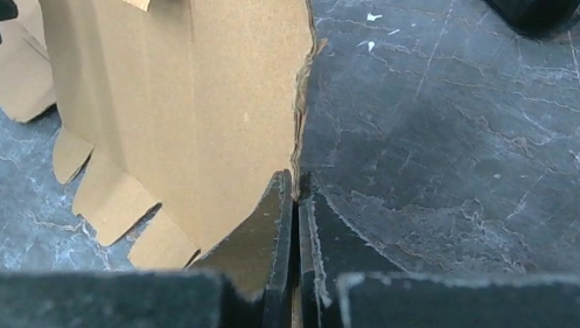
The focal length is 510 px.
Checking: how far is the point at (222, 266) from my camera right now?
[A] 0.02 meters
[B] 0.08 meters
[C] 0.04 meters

[B]

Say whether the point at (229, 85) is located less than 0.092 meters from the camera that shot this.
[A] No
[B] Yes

[A]

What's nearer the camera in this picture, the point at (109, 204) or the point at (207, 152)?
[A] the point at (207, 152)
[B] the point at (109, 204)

[A]

